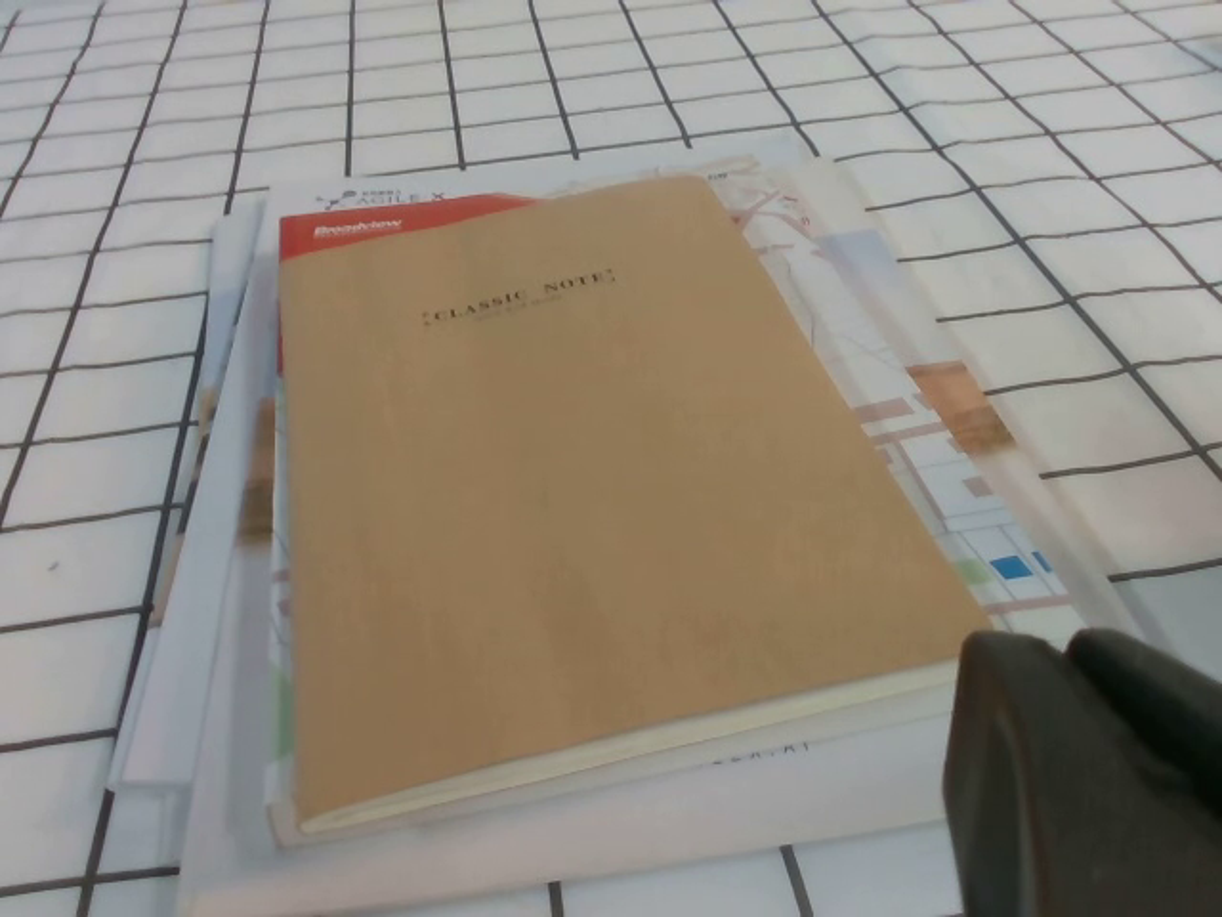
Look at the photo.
distance camera to the tan notebook located at x=604, y=533: 26 cm.
estimated width of the tan notebook located at x=604, y=533: 14 cm.
